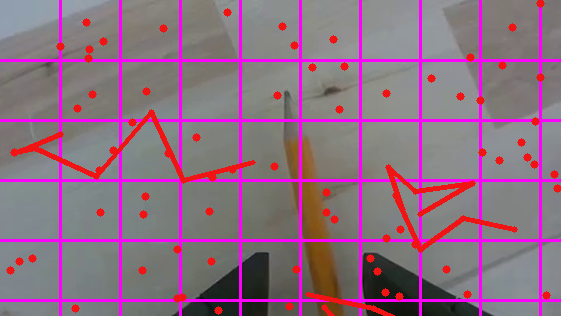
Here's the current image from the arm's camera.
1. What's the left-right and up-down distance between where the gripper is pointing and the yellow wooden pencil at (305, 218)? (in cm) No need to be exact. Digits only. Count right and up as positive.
(0, 1)
